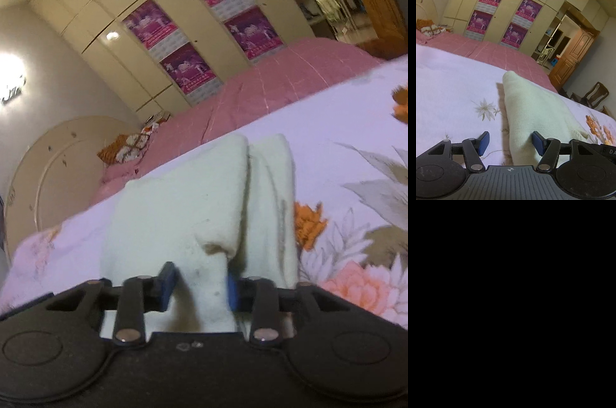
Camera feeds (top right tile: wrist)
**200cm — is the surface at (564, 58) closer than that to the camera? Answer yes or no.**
No.

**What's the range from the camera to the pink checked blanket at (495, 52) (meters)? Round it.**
Approx. 1.32m.

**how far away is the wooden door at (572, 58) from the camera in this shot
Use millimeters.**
Approx. 2677mm.

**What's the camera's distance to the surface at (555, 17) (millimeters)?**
Approx. 1939mm.

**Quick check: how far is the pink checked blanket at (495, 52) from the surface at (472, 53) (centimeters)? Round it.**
Approx. 34cm.

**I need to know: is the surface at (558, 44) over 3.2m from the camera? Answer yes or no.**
Yes.

